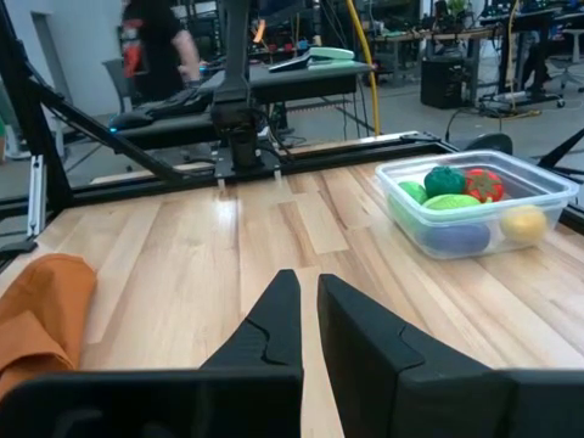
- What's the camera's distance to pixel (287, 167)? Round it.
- 0.77 metres
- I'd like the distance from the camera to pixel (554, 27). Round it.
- 4.06 metres
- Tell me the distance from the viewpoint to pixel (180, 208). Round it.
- 0.67 metres
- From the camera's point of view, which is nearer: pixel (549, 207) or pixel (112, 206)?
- pixel (549, 207)
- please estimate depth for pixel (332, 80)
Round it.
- 1.04 metres
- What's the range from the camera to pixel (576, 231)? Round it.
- 0.48 metres
